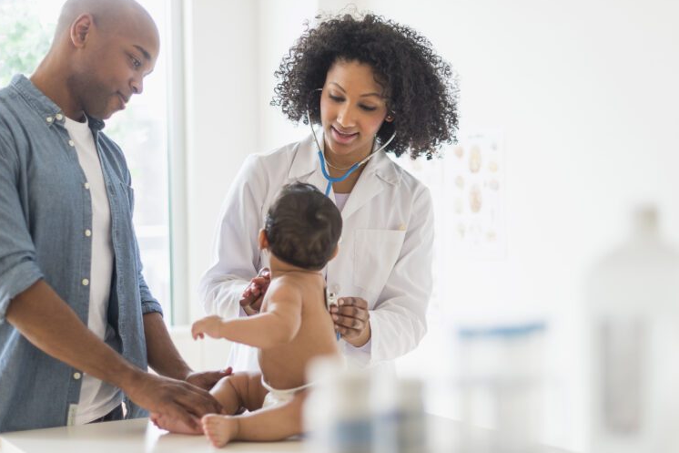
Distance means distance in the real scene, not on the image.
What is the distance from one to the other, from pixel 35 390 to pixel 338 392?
3.56 feet

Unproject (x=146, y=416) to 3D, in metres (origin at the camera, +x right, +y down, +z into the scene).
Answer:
(-0.45, 0.44, 2.08)

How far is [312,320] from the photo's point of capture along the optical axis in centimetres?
159

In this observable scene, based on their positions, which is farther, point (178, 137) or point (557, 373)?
point (178, 137)

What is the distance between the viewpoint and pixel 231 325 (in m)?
1.43

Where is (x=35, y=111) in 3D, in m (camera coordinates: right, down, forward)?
(-0.62, -0.23, 1.83)

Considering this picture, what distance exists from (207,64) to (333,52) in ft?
7.99

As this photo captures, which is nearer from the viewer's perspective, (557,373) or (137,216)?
(557,373)

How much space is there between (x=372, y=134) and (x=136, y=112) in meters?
2.66

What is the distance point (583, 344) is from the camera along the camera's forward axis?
90cm

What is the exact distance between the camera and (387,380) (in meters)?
0.96

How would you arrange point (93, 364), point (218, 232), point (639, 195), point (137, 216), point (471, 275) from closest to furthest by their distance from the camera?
point (93, 364) < point (218, 232) < point (639, 195) < point (471, 275) < point (137, 216)

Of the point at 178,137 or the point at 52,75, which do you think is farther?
the point at 178,137

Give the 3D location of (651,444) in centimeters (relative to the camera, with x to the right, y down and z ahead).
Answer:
(31, 21, 87)

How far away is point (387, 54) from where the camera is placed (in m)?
2.19

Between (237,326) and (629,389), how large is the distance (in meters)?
0.73

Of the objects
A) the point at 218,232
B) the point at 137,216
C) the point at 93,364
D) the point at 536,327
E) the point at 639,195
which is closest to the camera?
the point at 536,327

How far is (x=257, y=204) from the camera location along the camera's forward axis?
84.9 inches

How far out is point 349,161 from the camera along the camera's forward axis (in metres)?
2.25

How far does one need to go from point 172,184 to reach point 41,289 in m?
3.03

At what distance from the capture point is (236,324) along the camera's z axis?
1.44 metres

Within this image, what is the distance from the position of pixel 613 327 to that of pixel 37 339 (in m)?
1.14

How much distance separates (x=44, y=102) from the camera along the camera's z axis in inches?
72.9
